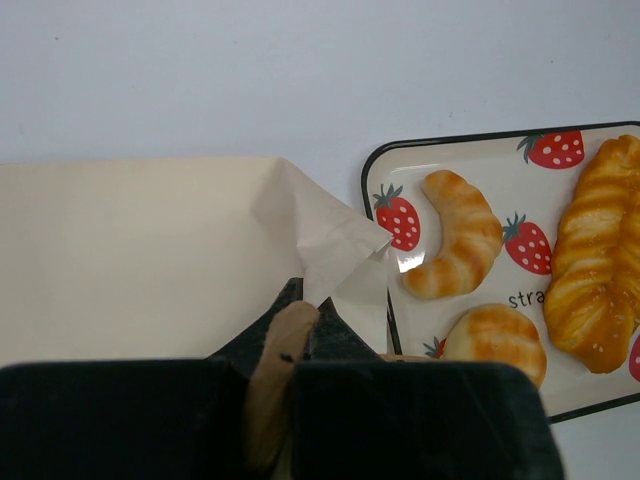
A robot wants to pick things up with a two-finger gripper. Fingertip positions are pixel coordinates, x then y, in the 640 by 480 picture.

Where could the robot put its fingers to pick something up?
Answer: [[419, 237], [506, 250]]

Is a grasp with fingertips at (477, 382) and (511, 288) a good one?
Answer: Yes

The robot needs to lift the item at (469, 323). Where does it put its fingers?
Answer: [[485, 373], [501, 294]]

